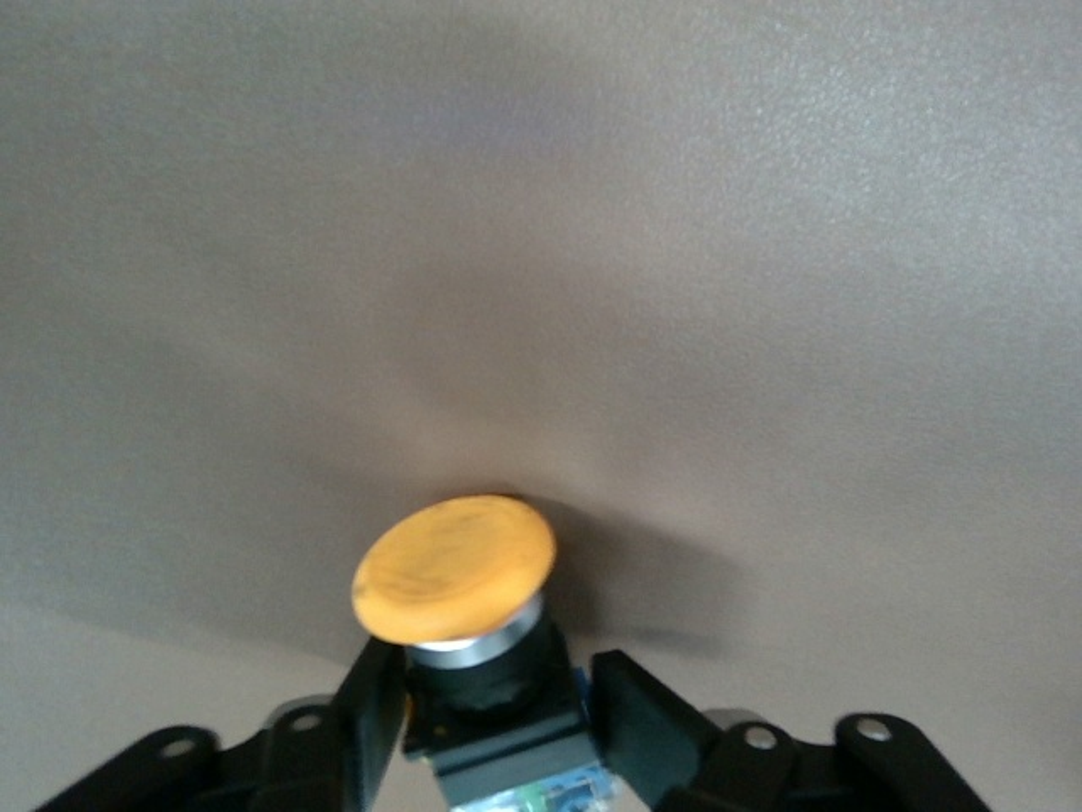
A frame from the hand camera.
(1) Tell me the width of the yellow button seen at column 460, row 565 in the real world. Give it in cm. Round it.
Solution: around 4 centimetres
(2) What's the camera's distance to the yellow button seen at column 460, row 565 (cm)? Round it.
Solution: around 12 centimetres
